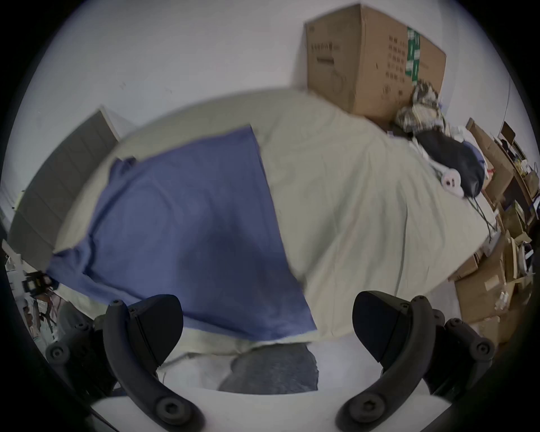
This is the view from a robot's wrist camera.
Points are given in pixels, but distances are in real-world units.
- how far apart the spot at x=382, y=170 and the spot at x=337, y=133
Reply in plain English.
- Roughly 169 millimetres.
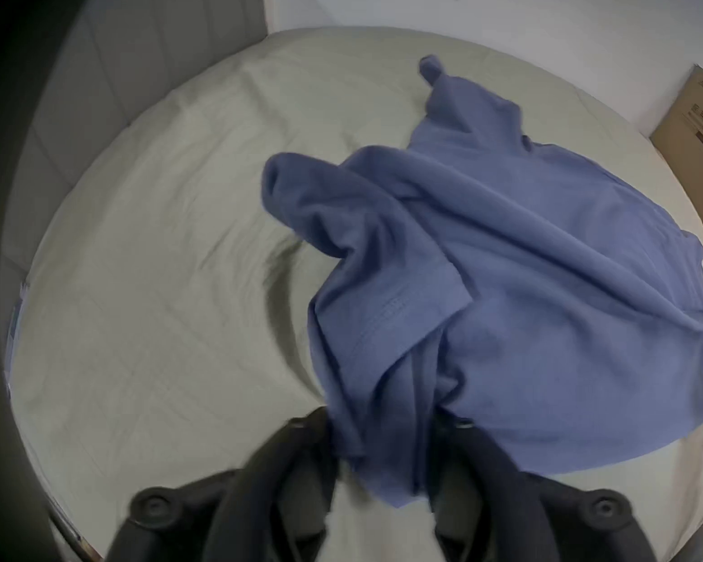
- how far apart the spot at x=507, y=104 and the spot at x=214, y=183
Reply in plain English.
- Roughly 333 millimetres.
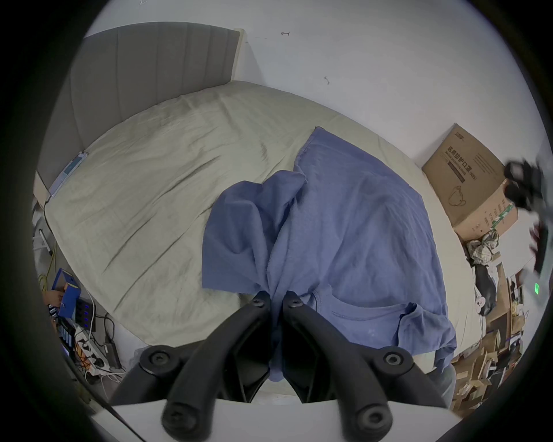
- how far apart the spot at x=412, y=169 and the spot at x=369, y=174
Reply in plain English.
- Roughly 646 millimetres.
